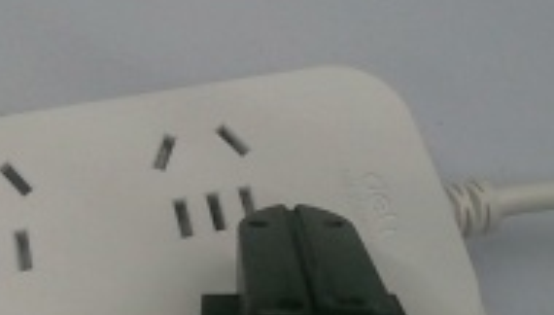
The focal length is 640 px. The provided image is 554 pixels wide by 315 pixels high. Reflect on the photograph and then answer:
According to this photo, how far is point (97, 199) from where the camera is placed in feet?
0.413

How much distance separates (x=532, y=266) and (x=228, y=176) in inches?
3.54

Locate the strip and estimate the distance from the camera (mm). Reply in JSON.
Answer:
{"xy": [10, 293], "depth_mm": 113}

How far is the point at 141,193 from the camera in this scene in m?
0.128

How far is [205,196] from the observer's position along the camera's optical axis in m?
0.131

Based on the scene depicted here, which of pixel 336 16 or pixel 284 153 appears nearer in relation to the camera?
pixel 284 153

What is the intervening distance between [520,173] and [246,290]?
0.424 feet

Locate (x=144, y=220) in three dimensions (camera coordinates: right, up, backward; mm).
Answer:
(-27, -13, -125)

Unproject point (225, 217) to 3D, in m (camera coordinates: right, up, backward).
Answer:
(-0.011, -0.012, -0.129)

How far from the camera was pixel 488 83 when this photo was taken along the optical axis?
0.200 metres

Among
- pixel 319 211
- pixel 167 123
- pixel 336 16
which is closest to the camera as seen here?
pixel 319 211

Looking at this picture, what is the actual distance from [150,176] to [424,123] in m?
0.091

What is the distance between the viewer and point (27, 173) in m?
0.126

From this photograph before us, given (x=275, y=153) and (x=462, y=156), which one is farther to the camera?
(x=462, y=156)

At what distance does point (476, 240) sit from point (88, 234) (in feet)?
0.339

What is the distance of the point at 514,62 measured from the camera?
205mm

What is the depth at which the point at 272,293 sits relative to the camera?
7.9cm

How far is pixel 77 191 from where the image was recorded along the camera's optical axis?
0.126m
